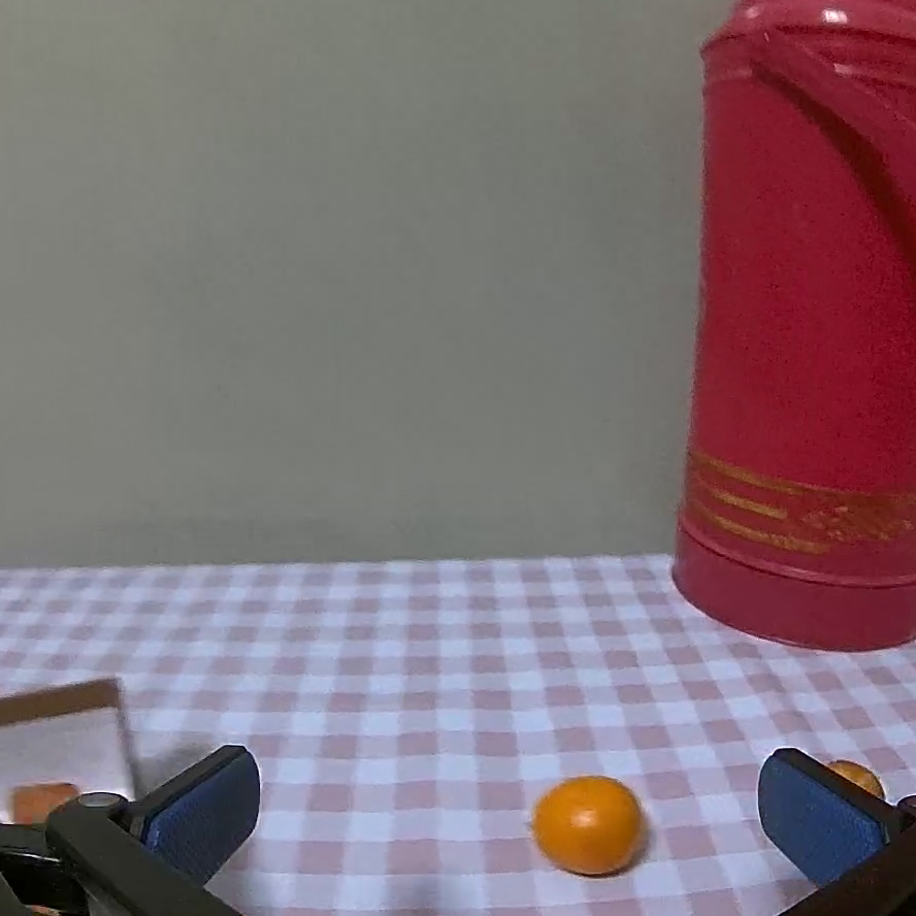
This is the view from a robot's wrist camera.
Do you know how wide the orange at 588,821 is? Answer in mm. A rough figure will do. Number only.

33

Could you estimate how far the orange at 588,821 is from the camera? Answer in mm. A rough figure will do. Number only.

217

